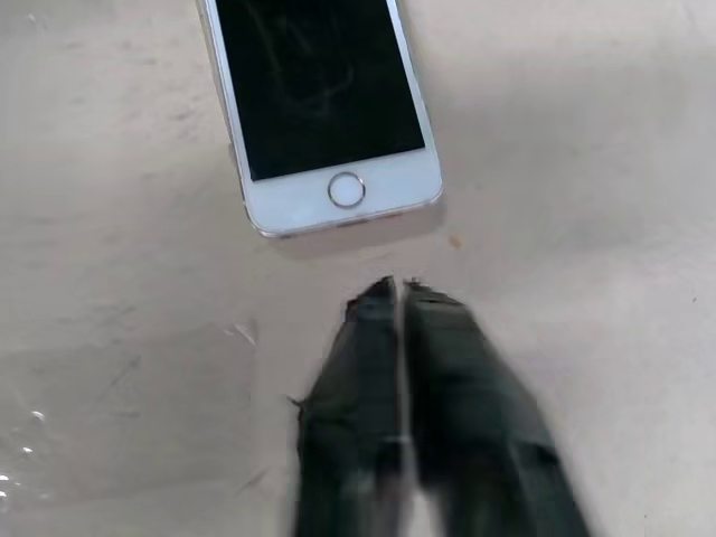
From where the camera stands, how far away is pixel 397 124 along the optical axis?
0.420 ft

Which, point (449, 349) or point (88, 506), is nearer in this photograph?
point (449, 349)

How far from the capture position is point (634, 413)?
13.6 centimetres

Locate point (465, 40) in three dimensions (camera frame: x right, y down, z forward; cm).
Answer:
(3.7, -7.3, 14.1)

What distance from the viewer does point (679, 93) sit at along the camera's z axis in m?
0.146

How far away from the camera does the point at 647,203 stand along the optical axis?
0.466 ft

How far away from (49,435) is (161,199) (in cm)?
7.4

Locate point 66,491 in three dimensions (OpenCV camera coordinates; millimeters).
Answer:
(-80, 63, 122)

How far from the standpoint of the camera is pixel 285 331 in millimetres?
128

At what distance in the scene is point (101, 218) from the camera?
0.128m

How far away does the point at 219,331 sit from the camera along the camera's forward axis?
0.127 m

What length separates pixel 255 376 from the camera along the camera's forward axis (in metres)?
0.127

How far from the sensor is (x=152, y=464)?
12.3cm

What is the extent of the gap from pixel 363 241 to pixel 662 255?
0.098 m

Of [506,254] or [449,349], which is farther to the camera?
[506,254]

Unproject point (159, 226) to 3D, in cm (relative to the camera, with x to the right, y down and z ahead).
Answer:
(-5.6, -1.2, 12.8)

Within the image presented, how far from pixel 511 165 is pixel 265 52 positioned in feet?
0.269

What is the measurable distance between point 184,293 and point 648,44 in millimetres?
171

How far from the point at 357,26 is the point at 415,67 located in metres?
0.021

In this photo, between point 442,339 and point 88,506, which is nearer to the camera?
point 442,339

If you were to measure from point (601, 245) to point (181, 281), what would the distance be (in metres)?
0.130
